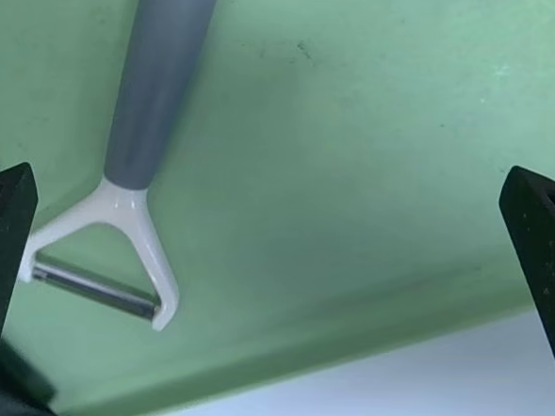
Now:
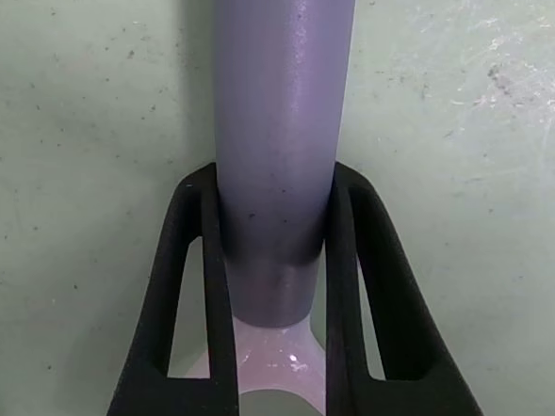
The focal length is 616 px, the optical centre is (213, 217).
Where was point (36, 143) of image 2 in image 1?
[49, 68]
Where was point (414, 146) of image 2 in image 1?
[256, 83]
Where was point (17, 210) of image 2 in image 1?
[36, 107]
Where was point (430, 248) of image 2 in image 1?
[268, 146]
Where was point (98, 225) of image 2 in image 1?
[80, 119]
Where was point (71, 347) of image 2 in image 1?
[60, 196]
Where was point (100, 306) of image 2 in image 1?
[78, 170]
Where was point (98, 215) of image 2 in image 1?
[81, 113]
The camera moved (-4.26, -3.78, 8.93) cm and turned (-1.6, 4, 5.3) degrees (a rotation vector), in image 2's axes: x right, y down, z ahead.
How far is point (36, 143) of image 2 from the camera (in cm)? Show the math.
In image 1: (49, 68)
Lens distortion: small
Corrected for the turn = (49, 68) rotated by (1.6, -4, -5.3) degrees = (-14, 64)
Disparity in y = 64 - 143 = -79 px
Pixels from centre = 64 - 217 = -153 px
Depth = (focal length * move down - pixels from centre * move ahead) / disparity = (616 * (-3.78) - (-153) * 8.93) / (-79) = (-2328.48 - (-1366.29)) / (-79) = -962.19 / (-79) = 12.2 cm
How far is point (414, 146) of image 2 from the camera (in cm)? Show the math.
In image 1: (256, 83)
Lens distortion: small
Corrected for the turn = (256, 83) rotated by (1.6, -4, -5.3) degrees = (200, 64)
Disparity in x = 200 - 414 = -214 px
Pixels from centre = 200 - 213 = -13 px
Depth = (focal length * move right - pixels from centre * move ahead) / disparity = (616 * (-4.26) - (-13) * 8.93) / (-214) = (-2624.16 - (-116.09)) / (-214) = -2508.07 / (-214) = 11.7 cm
